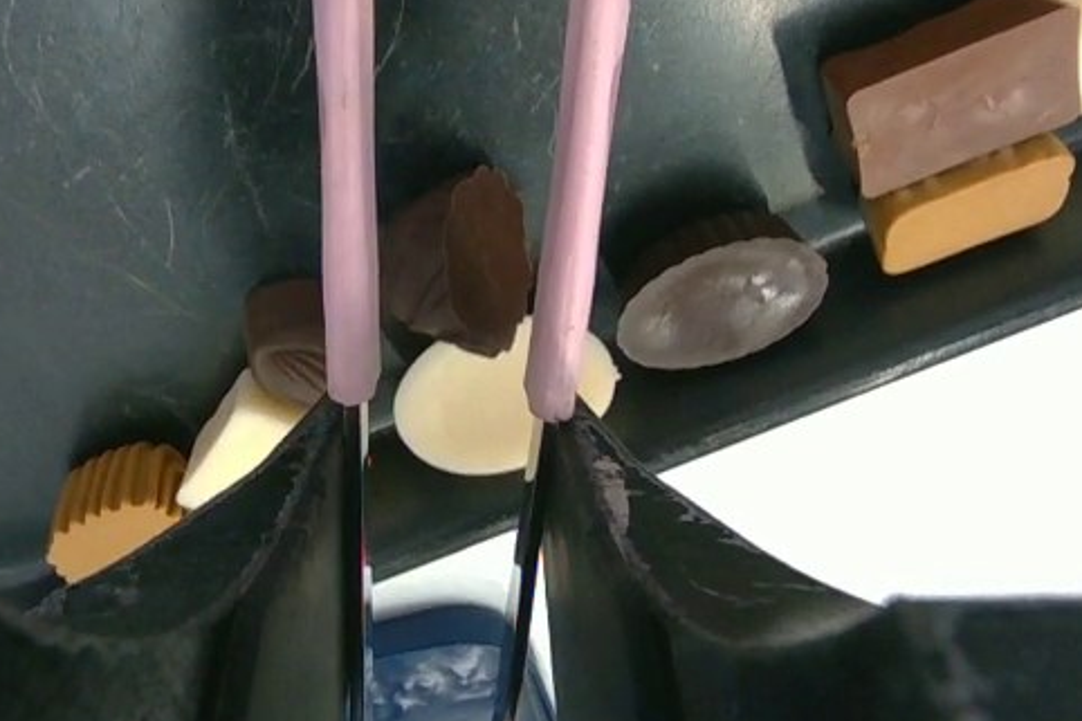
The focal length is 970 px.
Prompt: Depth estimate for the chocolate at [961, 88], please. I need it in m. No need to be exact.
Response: The depth is 0.15 m.

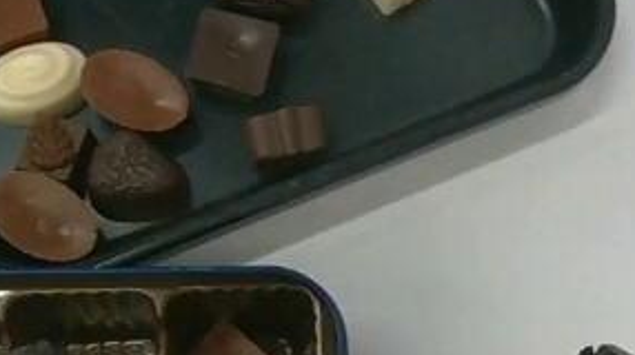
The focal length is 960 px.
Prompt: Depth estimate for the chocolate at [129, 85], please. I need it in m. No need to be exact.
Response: The depth is 0.31 m.

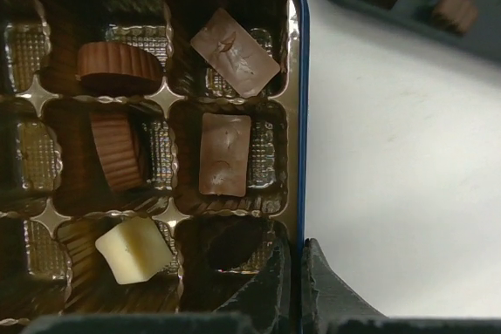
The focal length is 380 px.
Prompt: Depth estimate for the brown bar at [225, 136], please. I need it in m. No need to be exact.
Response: The depth is 0.17 m.

